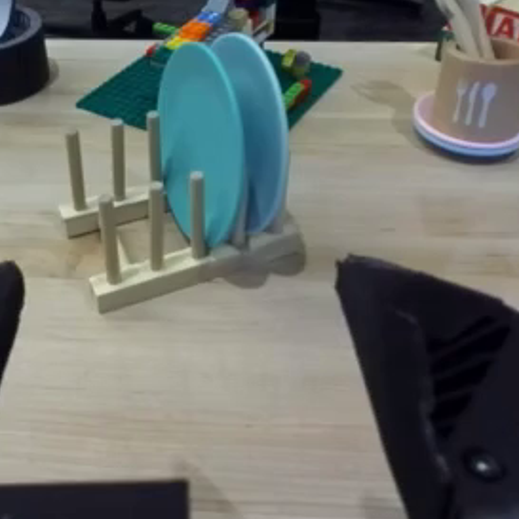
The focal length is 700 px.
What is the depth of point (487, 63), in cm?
44.7
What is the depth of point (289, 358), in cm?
35.8
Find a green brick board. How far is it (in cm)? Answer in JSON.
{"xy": [122, 97], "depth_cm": 55.8}
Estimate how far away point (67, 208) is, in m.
0.43
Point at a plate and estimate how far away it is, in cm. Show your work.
Location: (198, 109)
Endpoints: (196, 43), (208, 247)
Size in pixels = sqrt((208 - 196)**2 + (247 - 43)**2) = 204 px
True size ~ 11.0 cm
Distance = focal length * true size / size in pixels = 700 * 11.0 / 204 = 37.7 cm
